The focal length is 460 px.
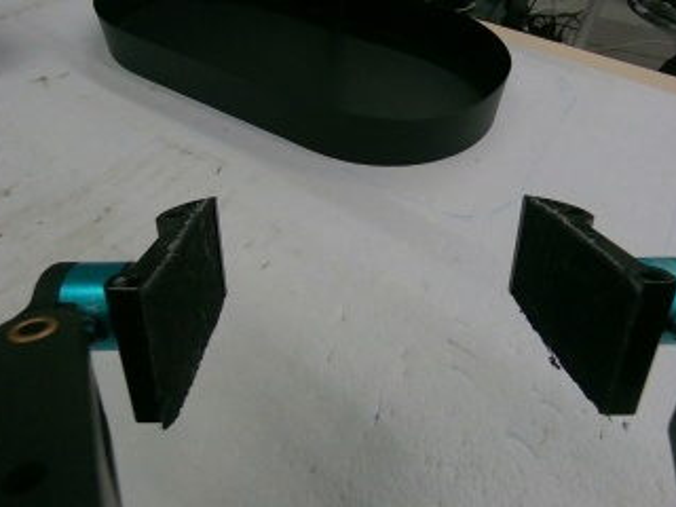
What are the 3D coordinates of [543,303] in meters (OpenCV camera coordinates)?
(0.045, 0.011, 0.100)

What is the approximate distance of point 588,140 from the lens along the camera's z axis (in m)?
0.272

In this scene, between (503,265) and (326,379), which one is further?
(503,265)

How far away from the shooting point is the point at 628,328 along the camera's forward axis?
75 mm

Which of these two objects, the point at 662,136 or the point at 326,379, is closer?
the point at 326,379

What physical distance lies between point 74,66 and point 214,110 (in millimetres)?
116

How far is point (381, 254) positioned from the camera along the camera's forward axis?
20.7cm

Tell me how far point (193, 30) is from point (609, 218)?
314mm

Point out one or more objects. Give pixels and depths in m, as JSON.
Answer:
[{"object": "white mat", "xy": [326, 421], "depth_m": 0.157}, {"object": "black oval tray", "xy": [381, 136], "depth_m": 0.236}]

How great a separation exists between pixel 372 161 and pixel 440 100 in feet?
0.273

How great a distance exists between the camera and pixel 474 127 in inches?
9.91

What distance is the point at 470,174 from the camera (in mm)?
247

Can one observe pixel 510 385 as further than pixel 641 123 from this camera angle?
No

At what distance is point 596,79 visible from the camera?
1.051 feet

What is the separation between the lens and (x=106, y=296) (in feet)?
0.235

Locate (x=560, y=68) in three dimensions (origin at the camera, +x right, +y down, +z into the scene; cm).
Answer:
(16.0, -13.3, 32.9)

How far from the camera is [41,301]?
3.13 inches

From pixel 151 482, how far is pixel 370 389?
3.05 inches
